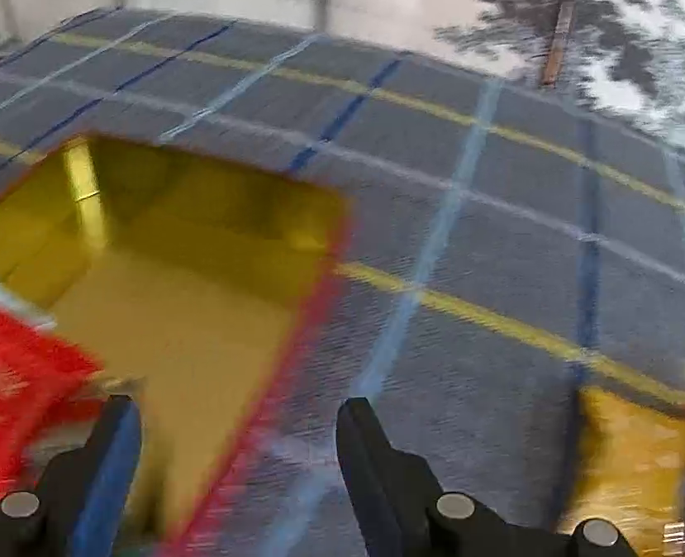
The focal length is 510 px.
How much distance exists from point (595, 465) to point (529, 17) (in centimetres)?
87.8

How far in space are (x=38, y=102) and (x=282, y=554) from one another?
1.442 feet

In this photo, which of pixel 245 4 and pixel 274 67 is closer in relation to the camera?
pixel 274 67

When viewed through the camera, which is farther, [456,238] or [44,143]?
[44,143]

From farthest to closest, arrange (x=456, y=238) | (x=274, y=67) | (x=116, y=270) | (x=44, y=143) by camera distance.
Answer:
(x=274, y=67), (x=44, y=143), (x=456, y=238), (x=116, y=270)

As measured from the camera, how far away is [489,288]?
28.2cm

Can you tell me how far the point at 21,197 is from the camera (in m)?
0.237

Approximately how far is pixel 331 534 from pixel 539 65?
0.946 metres

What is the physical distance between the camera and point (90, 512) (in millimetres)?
69

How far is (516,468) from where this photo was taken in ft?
0.680

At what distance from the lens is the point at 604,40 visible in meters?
0.796

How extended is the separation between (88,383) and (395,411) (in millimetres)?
132

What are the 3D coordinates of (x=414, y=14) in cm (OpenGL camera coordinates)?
(16.5, 52.0, -91.6)

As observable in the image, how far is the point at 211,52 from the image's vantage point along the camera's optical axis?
0.484 m

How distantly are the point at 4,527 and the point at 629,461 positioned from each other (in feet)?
0.754

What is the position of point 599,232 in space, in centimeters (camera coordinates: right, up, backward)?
(18.8, 3.1, -33.4)

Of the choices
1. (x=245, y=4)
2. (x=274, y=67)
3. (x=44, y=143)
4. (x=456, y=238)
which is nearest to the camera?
(x=456, y=238)

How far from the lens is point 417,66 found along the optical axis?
0.502 m

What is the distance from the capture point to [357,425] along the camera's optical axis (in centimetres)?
10.4

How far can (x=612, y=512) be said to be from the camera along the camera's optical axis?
181 mm

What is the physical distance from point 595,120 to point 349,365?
409mm

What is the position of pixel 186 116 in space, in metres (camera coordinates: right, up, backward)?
(-0.124, 0.134, -0.386)
